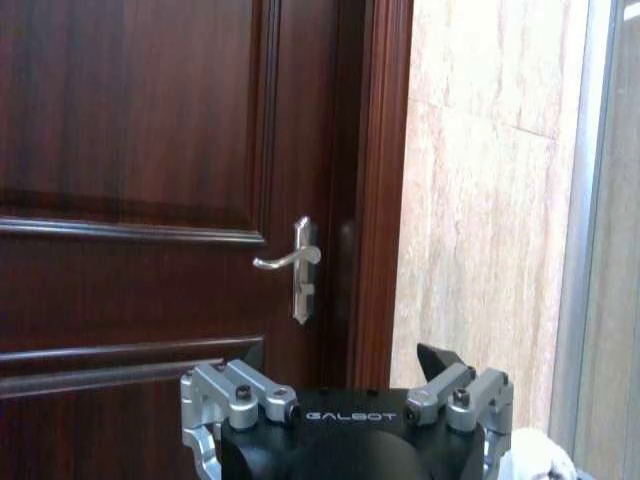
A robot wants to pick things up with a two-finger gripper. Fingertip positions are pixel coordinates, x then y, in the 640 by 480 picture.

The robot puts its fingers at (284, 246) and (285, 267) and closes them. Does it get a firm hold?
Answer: Yes

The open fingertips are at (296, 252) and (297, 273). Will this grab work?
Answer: No

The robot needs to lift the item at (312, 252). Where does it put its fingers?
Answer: [[283, 244], [285, 270]]

